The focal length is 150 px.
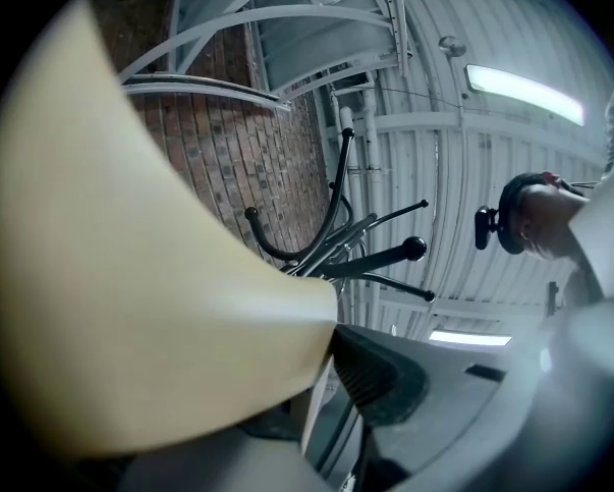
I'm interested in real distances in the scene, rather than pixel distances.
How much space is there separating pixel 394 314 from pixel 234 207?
2.371 meters

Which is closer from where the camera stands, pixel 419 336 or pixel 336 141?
pixel 336 141

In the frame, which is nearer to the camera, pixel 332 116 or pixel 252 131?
pixel 252 131

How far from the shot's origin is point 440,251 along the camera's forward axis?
127.7cm

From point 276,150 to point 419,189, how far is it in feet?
4.225

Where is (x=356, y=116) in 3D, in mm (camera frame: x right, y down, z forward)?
(402, -1089, 1031)

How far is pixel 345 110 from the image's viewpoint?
2.932 feet

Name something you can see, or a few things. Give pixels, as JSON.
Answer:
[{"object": "coat rack", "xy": [340, 257]}, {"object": "hanger", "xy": [142, 292]}]

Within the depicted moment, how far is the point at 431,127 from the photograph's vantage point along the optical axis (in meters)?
0.859

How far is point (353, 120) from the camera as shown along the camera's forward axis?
3.492ft

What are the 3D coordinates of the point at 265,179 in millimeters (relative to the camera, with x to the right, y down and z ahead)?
(-209, -330, 724)

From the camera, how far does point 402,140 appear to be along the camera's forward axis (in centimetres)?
108.4

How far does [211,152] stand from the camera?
0.482 metres

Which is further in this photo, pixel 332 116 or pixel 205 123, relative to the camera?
pixel 332 116

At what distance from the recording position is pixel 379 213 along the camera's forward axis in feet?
3.787

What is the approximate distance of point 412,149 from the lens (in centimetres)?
107.5

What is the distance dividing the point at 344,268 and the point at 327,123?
156.6 centimetres

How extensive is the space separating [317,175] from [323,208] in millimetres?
267
